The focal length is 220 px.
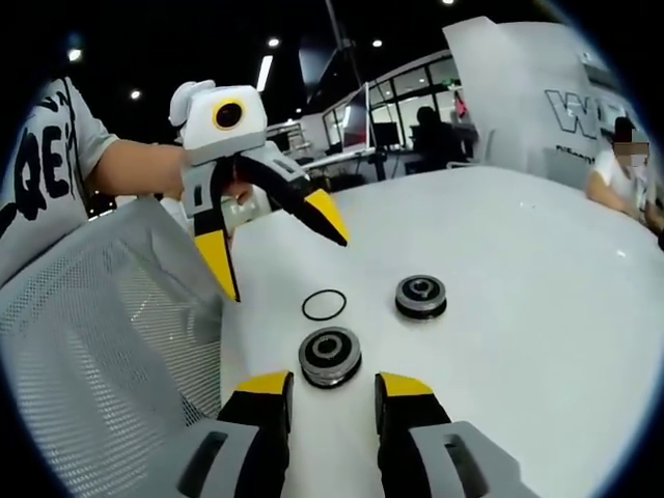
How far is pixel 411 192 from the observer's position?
1.507 feet

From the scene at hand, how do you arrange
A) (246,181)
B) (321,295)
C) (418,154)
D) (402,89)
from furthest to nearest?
(402,89), (418,154), (321,295), (246,181)

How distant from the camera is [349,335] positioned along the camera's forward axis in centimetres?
14.2

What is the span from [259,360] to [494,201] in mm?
458

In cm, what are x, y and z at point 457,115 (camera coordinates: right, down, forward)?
(119.8, -144.1, 153.4)

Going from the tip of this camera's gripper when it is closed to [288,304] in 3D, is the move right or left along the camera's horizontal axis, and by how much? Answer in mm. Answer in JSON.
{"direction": "left", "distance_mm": 49}

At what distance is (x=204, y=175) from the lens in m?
0.144

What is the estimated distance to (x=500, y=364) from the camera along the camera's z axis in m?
0.103

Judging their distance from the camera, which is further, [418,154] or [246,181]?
[418,154]

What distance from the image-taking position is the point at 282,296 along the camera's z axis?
22.7 cm

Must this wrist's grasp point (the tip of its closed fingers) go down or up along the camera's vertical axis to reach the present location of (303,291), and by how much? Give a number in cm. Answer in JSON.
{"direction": "up", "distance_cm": 3.2}

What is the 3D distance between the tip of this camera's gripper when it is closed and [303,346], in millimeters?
31

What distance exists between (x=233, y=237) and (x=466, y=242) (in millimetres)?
446

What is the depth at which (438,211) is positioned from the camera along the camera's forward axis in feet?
1.106

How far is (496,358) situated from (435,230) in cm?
20.4

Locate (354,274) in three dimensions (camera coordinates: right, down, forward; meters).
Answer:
(0.021, 0.012, 0.233)

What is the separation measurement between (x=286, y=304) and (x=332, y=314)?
0.171 ft

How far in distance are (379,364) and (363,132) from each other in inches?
26.62

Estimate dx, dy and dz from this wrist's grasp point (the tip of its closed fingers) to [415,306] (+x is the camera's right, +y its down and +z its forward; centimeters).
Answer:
(5.6, -2.9, 2.8)

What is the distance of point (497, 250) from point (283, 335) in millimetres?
250

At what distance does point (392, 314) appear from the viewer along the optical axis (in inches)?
6.74

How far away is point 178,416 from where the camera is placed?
0.345 ft

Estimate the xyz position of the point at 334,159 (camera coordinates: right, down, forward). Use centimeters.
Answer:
(0.0, -31.5, 61.5)

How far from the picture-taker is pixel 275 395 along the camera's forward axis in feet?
0.260

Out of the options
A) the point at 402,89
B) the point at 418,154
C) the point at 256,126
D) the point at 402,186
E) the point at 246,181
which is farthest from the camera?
the point at 402,89

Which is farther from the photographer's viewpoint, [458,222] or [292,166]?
[458,222]

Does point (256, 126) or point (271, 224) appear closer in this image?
point (256, 126)
